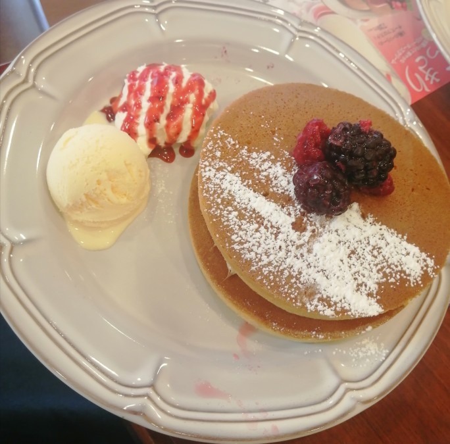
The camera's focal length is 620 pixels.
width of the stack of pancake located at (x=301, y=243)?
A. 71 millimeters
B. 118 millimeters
B

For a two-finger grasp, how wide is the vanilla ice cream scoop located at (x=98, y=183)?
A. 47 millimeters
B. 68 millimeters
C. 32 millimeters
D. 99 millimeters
A

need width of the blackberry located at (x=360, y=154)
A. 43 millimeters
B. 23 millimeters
B

